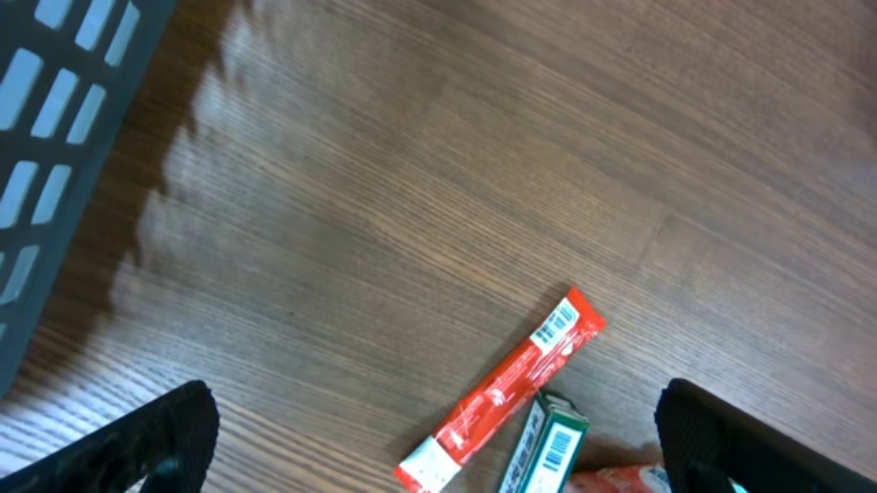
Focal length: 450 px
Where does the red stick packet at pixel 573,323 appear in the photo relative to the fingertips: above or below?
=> In the photo, the red stick packet at pixel 573,323 is above the fingertips.
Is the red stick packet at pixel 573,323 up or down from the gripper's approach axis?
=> It's down in the gripper's frame.
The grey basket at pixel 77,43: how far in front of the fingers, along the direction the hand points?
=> 4.1 inches along the approach axis.
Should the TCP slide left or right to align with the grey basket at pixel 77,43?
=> The answer is left.
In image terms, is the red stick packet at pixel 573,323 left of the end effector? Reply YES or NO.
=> NO
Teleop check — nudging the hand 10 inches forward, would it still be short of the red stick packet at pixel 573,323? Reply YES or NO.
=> NO
